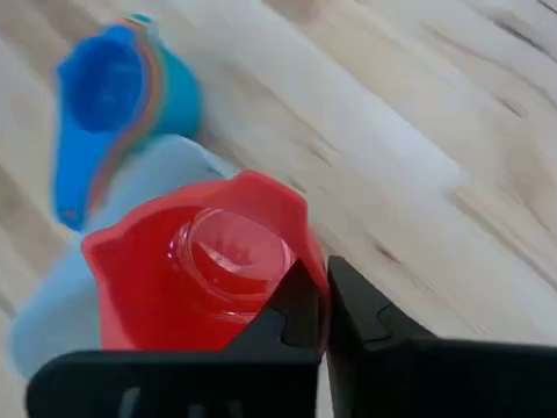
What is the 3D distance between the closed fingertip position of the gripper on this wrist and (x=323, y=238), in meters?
0.158

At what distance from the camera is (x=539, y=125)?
0.227m

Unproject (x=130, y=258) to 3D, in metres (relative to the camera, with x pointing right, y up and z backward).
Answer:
(-0.045, -0.015, -0.113)

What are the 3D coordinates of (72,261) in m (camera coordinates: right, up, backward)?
(-0.137, -0.035, -0.247)

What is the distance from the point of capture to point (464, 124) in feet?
0.783

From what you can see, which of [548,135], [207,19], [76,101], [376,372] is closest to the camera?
[376,372]

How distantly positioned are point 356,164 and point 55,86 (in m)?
0.280

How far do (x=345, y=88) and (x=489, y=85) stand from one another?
0.089 meters

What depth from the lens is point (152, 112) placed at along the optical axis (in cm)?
24.3

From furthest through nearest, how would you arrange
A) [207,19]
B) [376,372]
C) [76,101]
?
[207,19]
[76,101]
[376,372]

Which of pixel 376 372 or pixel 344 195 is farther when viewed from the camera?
pixel 344 195

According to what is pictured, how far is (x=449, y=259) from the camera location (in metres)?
0.241

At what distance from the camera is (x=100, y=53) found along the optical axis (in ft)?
0.820

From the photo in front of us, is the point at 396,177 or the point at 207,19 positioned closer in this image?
the point at 396,177

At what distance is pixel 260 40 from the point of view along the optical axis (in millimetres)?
280

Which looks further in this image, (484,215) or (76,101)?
(76,101)

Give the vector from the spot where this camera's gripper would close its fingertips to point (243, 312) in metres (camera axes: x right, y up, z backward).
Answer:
(-0.021, -0.014, -0.013)

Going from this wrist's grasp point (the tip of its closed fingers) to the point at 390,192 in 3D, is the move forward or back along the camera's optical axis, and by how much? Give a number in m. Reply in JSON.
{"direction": "forward", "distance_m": 0.143}

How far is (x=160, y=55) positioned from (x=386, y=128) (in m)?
0.157

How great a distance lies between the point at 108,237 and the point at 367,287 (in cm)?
7.4

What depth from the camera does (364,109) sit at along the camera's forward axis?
0.257 metres

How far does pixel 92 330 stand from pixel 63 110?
161mm

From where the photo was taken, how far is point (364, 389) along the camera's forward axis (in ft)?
0.204

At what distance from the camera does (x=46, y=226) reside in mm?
341

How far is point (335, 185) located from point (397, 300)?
0.287 feet

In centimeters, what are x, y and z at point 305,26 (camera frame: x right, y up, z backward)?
(1.9, 13.1, -27.0)

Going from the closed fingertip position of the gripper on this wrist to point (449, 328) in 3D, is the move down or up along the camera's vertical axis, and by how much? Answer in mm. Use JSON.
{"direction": "down", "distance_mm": 57}
